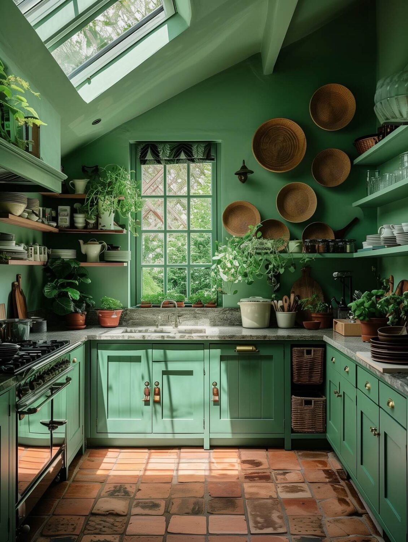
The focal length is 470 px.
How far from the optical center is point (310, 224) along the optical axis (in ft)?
14.2

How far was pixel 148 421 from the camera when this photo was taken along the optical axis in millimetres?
3672

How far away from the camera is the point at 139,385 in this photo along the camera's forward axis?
369 centimetres

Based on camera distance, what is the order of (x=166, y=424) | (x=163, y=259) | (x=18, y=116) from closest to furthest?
1. (x=18, y=116)
2. (x=166, y=424)
3. (x=163, y=259)

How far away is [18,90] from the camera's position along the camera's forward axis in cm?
270

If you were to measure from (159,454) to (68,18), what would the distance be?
3.10 metres

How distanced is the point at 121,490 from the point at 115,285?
194 cm

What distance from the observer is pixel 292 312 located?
4.12 metres

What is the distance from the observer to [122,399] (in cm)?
369

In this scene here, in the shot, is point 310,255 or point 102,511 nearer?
point 102,511

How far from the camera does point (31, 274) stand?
408 cm

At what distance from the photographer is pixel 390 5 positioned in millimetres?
3961

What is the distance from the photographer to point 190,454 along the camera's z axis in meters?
3.62

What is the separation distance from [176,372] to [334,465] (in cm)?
133

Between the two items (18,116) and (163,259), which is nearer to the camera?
(18,116)

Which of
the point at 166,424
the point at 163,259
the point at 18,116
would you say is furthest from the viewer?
the point at 163,259

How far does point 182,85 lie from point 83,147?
1.08m

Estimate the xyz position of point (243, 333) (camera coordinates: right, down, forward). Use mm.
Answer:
(312, 496, 3750)

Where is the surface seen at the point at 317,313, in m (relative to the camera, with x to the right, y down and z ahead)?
(0.98, 0.37, 4.08)

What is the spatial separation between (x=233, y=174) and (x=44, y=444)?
2832 mm

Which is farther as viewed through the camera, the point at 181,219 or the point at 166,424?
the point at 181,219

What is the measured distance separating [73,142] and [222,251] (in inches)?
64.9

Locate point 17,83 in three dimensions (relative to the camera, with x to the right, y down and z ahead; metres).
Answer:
(-1.09, -1.09, 2.75)
